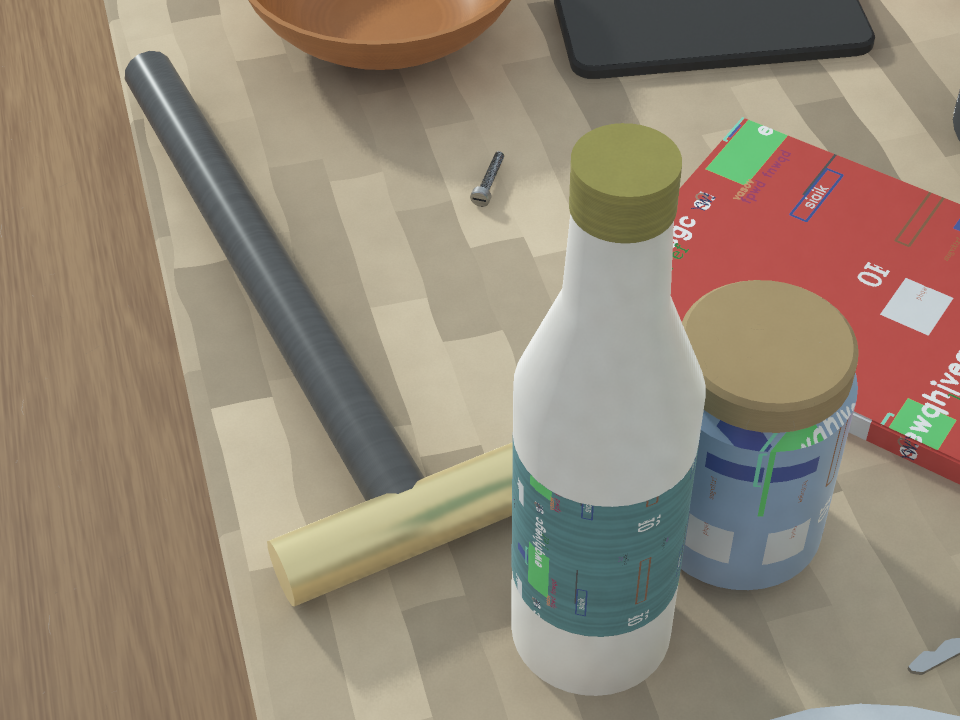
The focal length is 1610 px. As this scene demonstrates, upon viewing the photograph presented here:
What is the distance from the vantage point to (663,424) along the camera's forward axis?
18.94 inches

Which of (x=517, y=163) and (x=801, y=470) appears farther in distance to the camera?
(x=517, y=163)

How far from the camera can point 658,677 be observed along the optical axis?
59.0cm

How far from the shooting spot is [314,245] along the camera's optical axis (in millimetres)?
744

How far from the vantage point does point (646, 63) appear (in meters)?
0.82

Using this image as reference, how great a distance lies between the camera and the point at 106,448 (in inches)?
61.75

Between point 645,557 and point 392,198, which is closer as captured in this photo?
point 645,557

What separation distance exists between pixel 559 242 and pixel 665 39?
15.3 cm

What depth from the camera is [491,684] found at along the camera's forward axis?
0.59 meters

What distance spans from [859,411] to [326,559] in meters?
0.23

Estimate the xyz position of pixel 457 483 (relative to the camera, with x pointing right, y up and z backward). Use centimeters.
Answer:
(-0.9, -4.7, -61.7)

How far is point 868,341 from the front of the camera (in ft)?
2.24

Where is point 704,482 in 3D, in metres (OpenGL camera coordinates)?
(0.079, -0.043, -0.569)

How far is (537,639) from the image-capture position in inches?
22.56

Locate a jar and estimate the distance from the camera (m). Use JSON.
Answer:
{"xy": [766, 430], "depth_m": 0.541}

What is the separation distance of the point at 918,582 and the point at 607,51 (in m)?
0.34

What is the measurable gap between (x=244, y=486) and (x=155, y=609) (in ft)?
2.74

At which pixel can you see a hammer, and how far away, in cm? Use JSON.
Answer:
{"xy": [323, 375], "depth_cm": 65.7}

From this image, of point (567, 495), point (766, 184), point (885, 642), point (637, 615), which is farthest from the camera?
point (766, 184)
